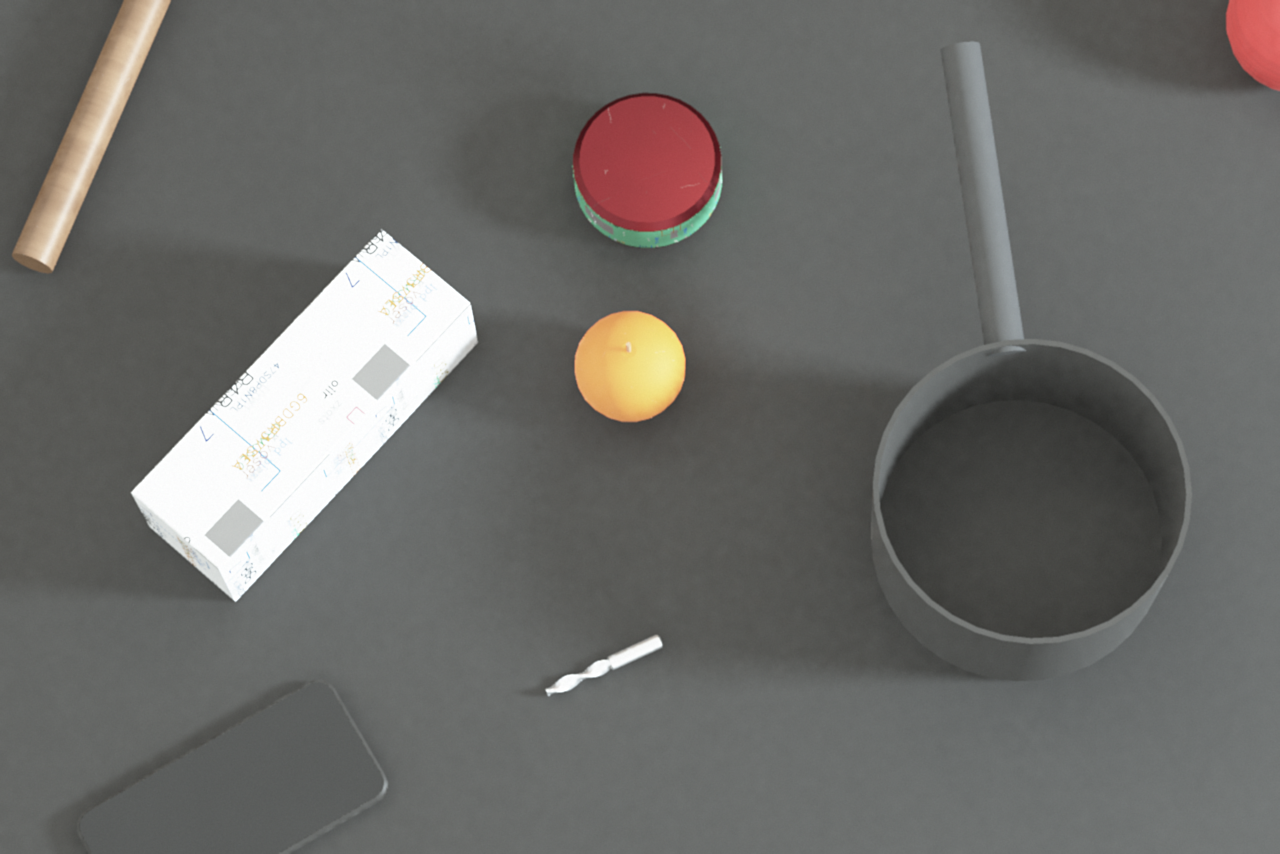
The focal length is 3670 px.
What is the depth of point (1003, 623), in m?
2.03
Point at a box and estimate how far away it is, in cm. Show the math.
Position in the image: (307, 415)
Endpoints: (178, 551), (436, 276)
Span in pixels = sqrt((436 - 178)^2 + (551 - 276)^2) = 377 px
Physical span ≈ 20.8 cm
Distance from the camera = focal length * physical span / span in pixels = 3670 * 20.8 / 377 = 202.5 cm
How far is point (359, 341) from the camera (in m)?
2.02
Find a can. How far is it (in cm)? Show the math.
Position in the image: (647, 170)
Endpoints: (647, 93), (647, 247)
Span in pixels = 247 - 93 = 154 px
Physical span ≈ 8.9 cm
Distance from the camera = focal length * physical span / span in pixels = 3670 * 8.9 / 154 = 212.1 cm
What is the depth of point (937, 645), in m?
2.01
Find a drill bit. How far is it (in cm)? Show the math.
Position in the image: (608, 664)
Endpoints: (547, 692), (660, 640)
Span in pixels = sqrt((660 - 547)^2 + (692 - 640)^2) = 124 px
Physical span ≈ 6.8 cm
Distance from the camera = focal length * physical span / span in pixels = 3670 * 6.8 / 124 = 201.3 cm
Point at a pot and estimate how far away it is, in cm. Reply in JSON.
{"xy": [1021, 469], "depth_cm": 205.7}
